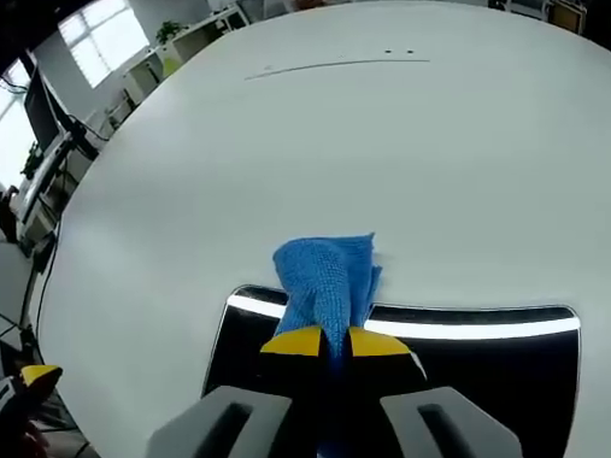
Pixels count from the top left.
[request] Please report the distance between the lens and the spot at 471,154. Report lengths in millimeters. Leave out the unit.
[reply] 169
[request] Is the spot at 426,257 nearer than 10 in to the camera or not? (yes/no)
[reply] yes
